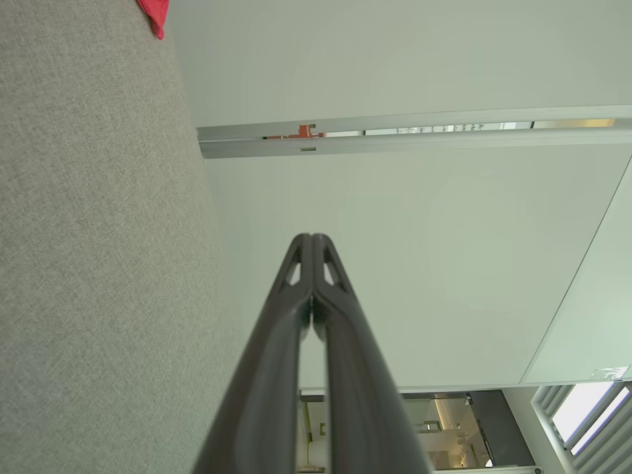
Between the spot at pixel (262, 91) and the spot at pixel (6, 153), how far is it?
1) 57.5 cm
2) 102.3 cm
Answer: 1
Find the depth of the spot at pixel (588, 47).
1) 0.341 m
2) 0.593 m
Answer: 2
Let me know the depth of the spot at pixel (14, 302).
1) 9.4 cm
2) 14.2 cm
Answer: 2
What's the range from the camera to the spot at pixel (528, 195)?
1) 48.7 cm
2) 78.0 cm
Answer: 2
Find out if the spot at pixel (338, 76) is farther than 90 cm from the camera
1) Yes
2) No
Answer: 2
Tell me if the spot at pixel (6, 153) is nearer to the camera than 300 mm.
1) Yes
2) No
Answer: 1
